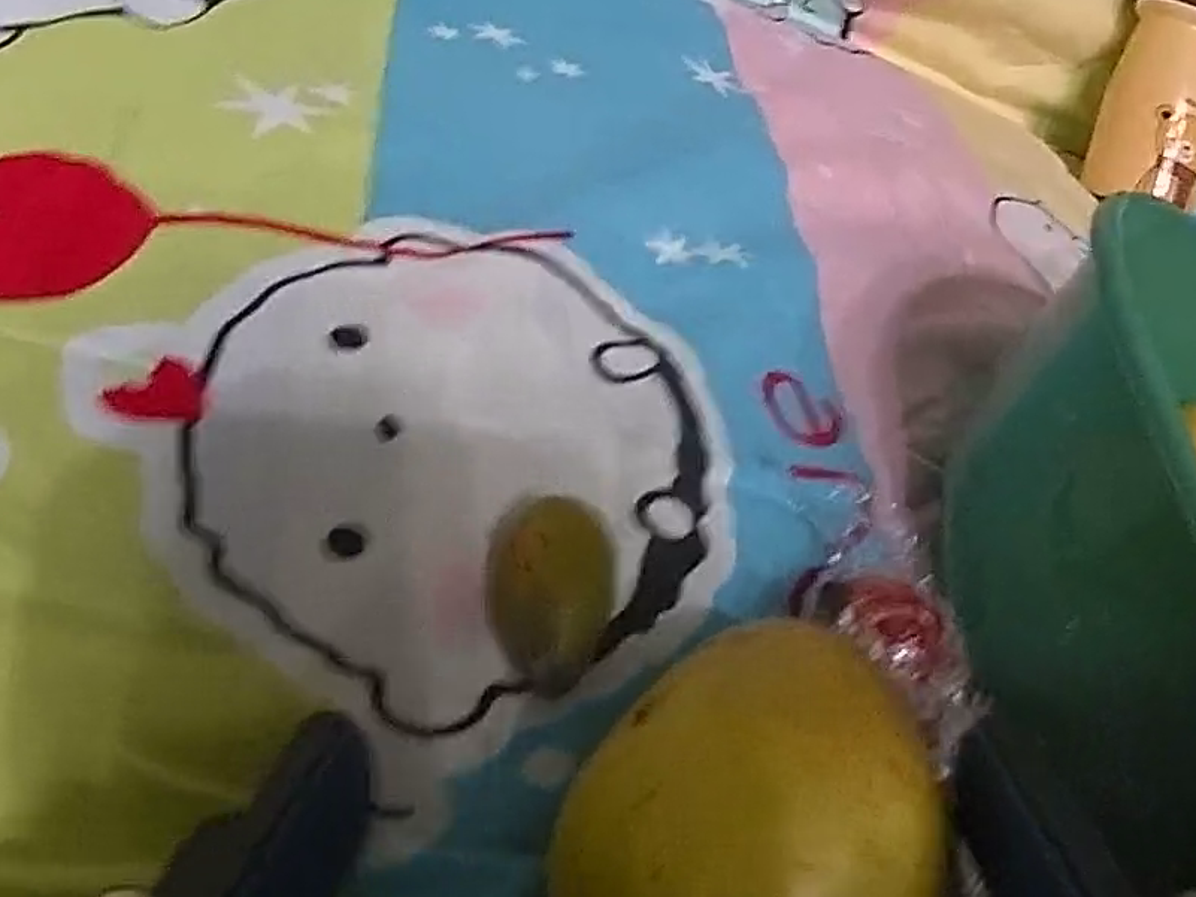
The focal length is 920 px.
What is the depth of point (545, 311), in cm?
18.5
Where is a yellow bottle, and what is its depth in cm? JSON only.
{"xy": [1159, 102], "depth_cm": 39.9}
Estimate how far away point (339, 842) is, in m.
0.095
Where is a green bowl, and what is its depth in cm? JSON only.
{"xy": [1107, 587], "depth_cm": 14.2}
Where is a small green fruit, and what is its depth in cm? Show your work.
Pixel: (547, 587)
Opposite edges: (549, 497), (549, 693)
Size in pixels = 693 - 497 = 196 px
Physical size ≈ 3.1 cm
Depth = focal length * physical size / size in pixels = 920 * 3.1 / 196 = 14.6 cm
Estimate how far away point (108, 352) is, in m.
0.129
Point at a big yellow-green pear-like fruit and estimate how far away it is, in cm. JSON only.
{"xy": [748, 864], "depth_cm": 9.4}
